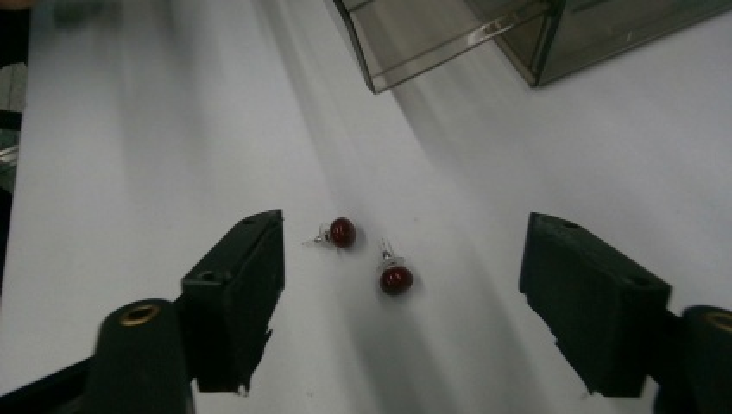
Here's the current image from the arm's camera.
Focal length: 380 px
Question: I'd like to know which is nearer the camera: point (189, 169) or point (254, 309).
Answer: point (254, 309)

Question: In this picture, how far from the camera is point (78, 152)? (Unit: inches) No need to be exact.
Answer: 7 inches

Question: If I'm looking through this camera, how far away is point (561, 87)? (Unit: inches) No need to be exact.
Answer: 6 inches

Question: Depth to point (178, 275), please. (Unit: inches) No need to be exact.
Answer: 6 inches

Question: Camera-to-point (518, 326) range? (Unit: inches) No need to be exact.
Answer: 5 inches

Question: Find the depth of point (586, 157). (Unit: inches) No need to be exact.
Answer: 5 inches

